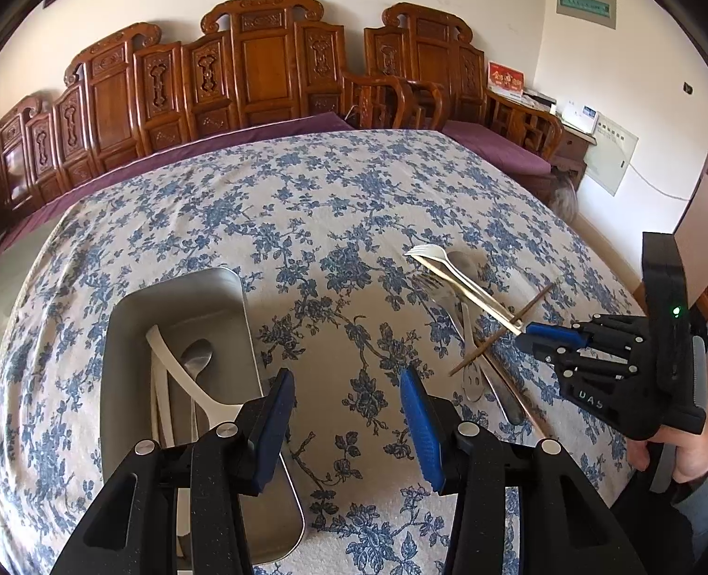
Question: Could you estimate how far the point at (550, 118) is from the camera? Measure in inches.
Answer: The camera is 35.3 inches from the point at (550, 118).

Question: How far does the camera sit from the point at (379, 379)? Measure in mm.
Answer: 216 millimeters from the camera.

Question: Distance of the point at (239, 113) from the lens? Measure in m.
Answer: The point at (239, 113) sits about 0.986 meters away.

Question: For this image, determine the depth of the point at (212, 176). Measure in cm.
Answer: About 44.8 centimeters.

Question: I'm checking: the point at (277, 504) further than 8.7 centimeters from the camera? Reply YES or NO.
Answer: YES

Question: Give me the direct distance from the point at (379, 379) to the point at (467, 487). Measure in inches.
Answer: Looks like 6.5 inches.

